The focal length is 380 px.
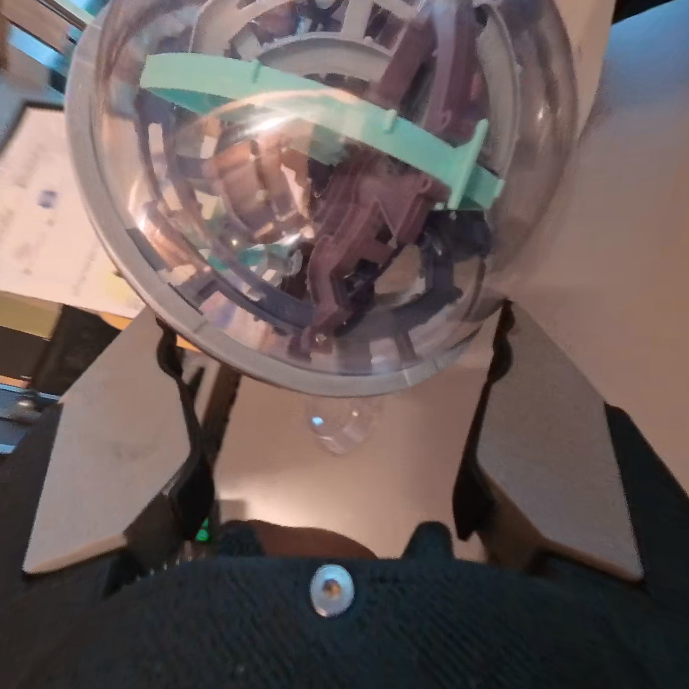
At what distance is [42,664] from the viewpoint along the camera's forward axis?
0.04 metres

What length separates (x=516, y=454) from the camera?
7.4 cm

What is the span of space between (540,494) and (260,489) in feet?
1.48

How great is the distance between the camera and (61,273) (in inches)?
18.58

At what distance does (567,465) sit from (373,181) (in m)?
0.07

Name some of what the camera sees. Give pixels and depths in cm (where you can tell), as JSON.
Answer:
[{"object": "maze ball", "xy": [301, 148], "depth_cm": 7.5}, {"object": "small clear stand", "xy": [340, 425]}, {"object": "white table", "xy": [619, 265], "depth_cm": 24.7}]

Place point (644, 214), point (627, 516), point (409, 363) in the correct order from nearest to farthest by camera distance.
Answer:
point (627, 516)
point (409, 363)
point (644, 214)

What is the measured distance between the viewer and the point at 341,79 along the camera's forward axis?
76mm

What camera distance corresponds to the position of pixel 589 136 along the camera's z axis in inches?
11.45

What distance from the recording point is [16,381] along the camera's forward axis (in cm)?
223.3

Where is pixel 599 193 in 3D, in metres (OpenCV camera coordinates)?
(0.184, -0.110, 0.271)

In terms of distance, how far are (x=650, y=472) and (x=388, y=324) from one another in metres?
0.06

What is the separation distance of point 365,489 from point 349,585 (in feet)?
1.02

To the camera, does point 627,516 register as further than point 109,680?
Yes

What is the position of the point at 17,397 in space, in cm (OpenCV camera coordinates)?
(-61.2, 9.6, 70.5)

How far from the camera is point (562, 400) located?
86 millimetres

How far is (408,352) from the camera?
0.10 metres

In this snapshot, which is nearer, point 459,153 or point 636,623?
point 636,623
